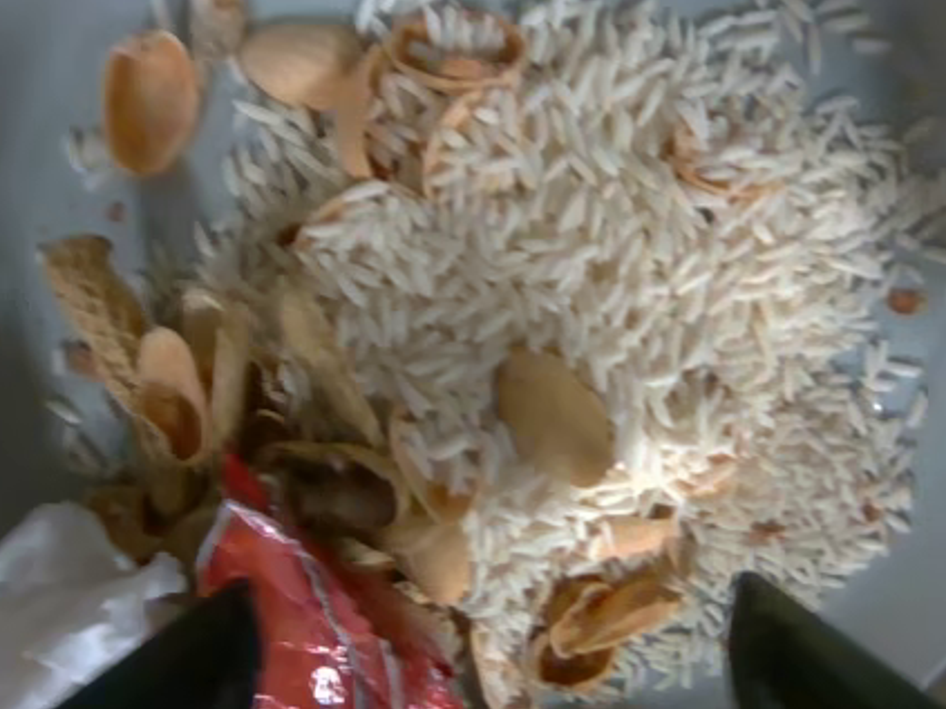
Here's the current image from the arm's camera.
Would turning the camera to the right make the white wad at [32, 627] drift toward the edge of the frame?
=> yes
After a quarter turn clockwise, is the crumpled red wrapper at [345, 669] below or above the white wad at [32, 627]?
=> below
